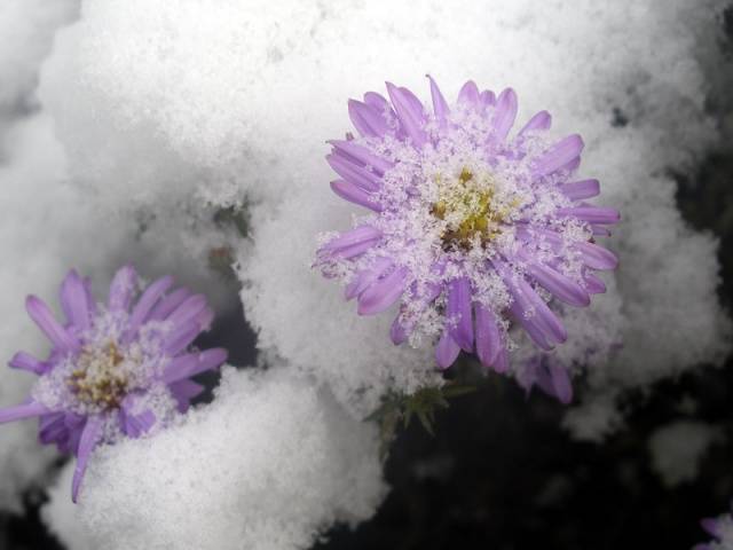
Input: Check: the yellow flower center located at (470, 209) nearer than 210 millimetres to camera?
Output: yes
Input: Estimate the distance between the camera and the purple petal located at (85, 453). Roughly is fine. Spell it out.
Output: one hundred thirty-four millimetres
Input: Compare the surface at (13, 385) with the surface at (458, 320): which one is closer to the camera?
Output: the surface at (458, 320)
Input: Would you say the surface at (512, 245) sits under 95 millimetres away from the camera?
Output: no
